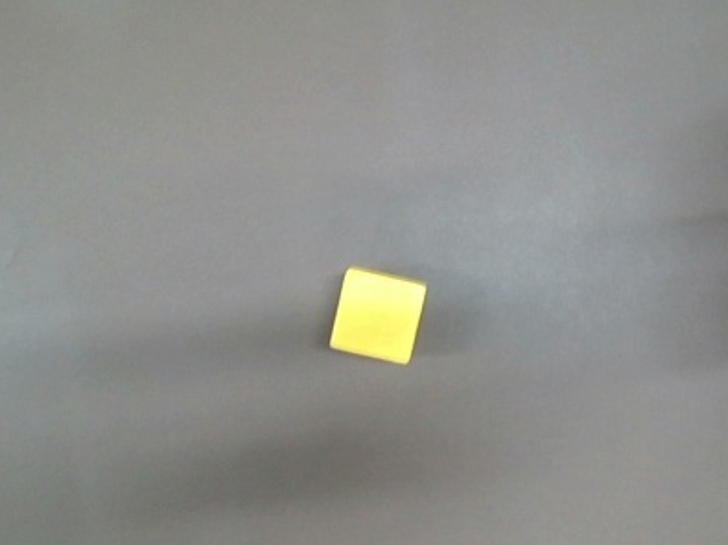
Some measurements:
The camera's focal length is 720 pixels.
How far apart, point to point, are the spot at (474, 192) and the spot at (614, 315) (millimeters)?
approx. 127 mm
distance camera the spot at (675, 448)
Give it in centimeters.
approx. 46.7 cm
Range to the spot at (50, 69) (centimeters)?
approx. 51.1 cm
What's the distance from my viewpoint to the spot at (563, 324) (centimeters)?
approx. 47.7 cm
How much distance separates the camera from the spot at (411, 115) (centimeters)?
approx. 49.0 cm
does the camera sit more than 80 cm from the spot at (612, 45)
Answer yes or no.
no
